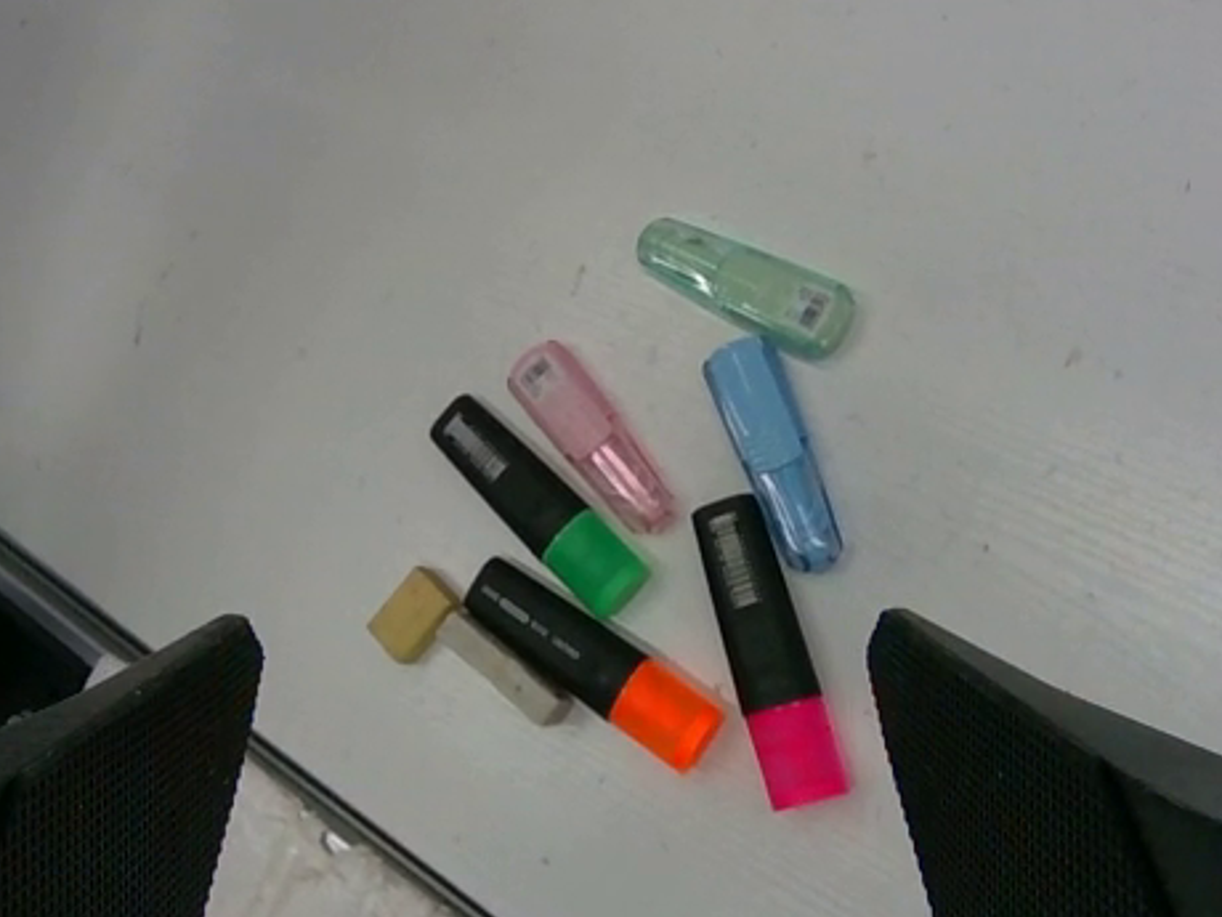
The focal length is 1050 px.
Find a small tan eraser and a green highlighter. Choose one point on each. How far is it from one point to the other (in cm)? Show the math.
Small tan eraser: pixel (407, 623), depth ≈ 39.9 cm
Green highlighter: pixel (567, 535), depth ≈ 37.6 cm
Gap across the image ≈ 7.0 cm
Depth gap = 39.9 − 37.6 = 2.3 cm
Total distance = √(gap across the image² + depth gap²) = √(7.0² + 2.3²) = 7.4 cm
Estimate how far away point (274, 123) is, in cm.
48.1
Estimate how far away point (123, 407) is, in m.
0.49
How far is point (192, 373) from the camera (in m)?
0.47
